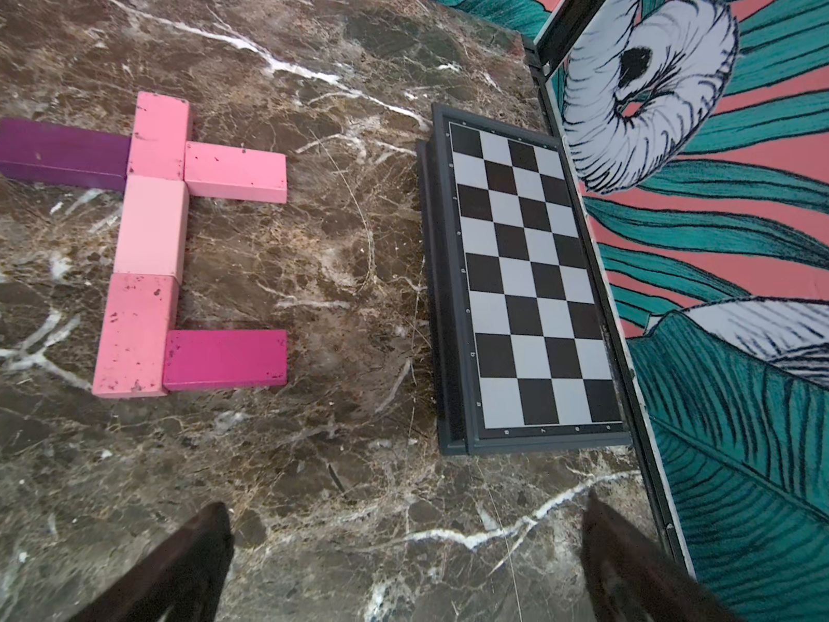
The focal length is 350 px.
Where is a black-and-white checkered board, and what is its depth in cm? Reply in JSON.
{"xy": [544, 374], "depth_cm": 23.5}
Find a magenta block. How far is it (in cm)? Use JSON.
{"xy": [213, 359], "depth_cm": 19.0}
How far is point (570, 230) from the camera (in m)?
0.290
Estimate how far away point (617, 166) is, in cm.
40.4
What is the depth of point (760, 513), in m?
0.285
